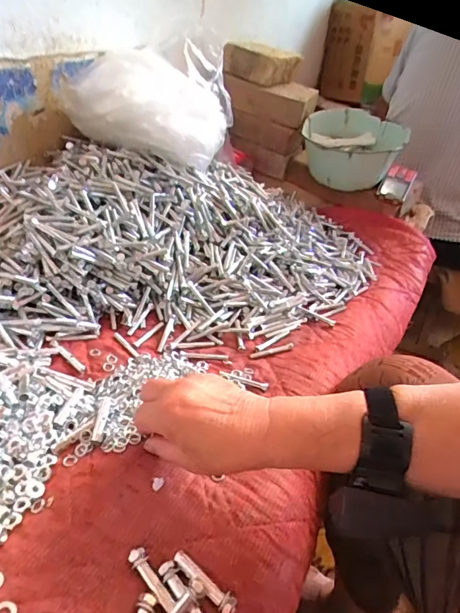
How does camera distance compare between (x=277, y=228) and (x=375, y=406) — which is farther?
(x=277, y=228)

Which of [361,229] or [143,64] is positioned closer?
[143,64]

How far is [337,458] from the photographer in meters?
0.331

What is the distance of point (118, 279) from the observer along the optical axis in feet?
1.819

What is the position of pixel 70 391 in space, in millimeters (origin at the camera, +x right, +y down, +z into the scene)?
(-165, 88, 451)

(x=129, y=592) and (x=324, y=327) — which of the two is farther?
(x=324, y=327)

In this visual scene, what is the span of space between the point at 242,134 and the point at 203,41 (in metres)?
0.270

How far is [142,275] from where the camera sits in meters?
0.566

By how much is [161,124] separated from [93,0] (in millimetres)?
227

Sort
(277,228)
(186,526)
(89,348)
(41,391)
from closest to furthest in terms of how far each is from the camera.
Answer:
(186,526) → (41,391) → (89,348) → (277,228)

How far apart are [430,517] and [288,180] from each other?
2.251 ft

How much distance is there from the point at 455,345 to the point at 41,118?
3.462 feet

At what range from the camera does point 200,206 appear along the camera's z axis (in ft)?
2.101

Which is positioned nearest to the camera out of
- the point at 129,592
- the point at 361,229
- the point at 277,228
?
the point at 129,592

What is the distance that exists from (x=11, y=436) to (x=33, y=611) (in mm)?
143

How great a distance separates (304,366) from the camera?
522 mm

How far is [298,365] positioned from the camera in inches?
20.59

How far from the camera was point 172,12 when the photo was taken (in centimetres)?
75.4

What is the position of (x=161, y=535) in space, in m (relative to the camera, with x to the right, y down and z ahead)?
(-0.055, 0.183, 0.350)

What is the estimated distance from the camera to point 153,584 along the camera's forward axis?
324 millimetres

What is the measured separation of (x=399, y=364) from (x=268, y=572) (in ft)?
0.782

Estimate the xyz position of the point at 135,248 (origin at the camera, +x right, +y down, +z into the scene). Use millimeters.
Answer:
(-122, -75, 563)

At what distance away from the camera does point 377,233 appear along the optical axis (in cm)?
78.8
